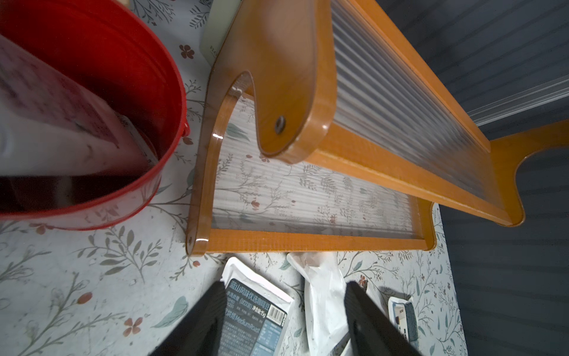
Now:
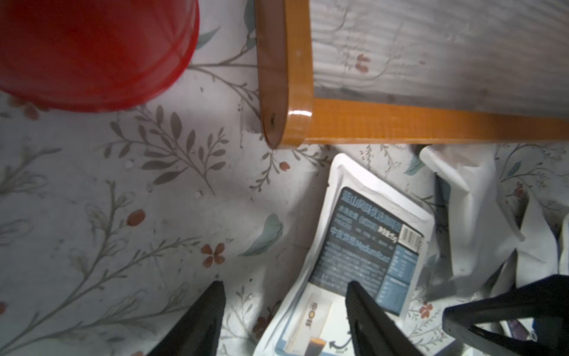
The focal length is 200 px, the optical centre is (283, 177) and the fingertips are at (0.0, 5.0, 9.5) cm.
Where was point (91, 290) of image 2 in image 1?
[32, 353]
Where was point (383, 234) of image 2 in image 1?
[256, 311]
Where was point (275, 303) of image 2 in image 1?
out of view
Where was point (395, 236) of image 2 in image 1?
[265, 313]
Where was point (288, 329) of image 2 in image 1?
out of view
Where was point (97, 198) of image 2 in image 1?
[62, 283]
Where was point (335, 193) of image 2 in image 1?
[226, 282]
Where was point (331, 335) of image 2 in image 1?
out of view
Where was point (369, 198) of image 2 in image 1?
[248, 286]
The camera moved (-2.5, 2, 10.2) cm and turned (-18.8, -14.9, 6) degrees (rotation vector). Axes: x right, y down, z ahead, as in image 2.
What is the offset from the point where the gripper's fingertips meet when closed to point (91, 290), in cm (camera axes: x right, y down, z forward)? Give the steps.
In image 1: (32, 353)
Lens distortion: small
Without the rotation = (32, 353) rotated by (18.8, 14.9, -6) degrees = (172, 252)
Shift in x = 172 - 91 = 81 px
Pixels from centre = 172 - 283 = -111 px
Depth = (focal length * move right - pixels from centre * move ahead) / shift = (200 * (-2.5) - (-111) * 10.2) / 81 = (-500 - (-1132.2)) / 81 = 632.2 / 81 = 7.8 cm
Right of the camera: about -7.5 cm
Down from the camera: about 4.1 cm
Offset = (right, down, depth) - fingertips = (-7.5, 4.1, 7.8) - (0.0, 5.0, 9.5) = (-7.5, -0.9, -1.7) cm
Would closing now pinch that exact spot? no
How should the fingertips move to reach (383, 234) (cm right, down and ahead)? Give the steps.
In image 1: (256, 311)
Lens distortion: small
Without the rotation = (256, 311) rotated by (18.8, 14.9, -6) degrees = (318, 230)
Shift in x = 318 - 383 = -65 px
Pixels from centre = 318 - 283 = 35 px
Depth = (focal length * move right - pixels from centre * move ahead) / shift = (200 * (-2.5) - 35 * 10.2) / (-65) = (-500 - 357) / (-65) = -857 / (-65) = 13.2 cm
Right of the camera: about 6.6 cm
Down from the camera: about 3.5 cm
Offset = (right, down, depth) - fingertips = (6.6, 3.5, 13.2) - (0.0, 5.0, 9.5) = (6.6, -1.5, 3.7) cm
Would closing now pinch that exact spot? no
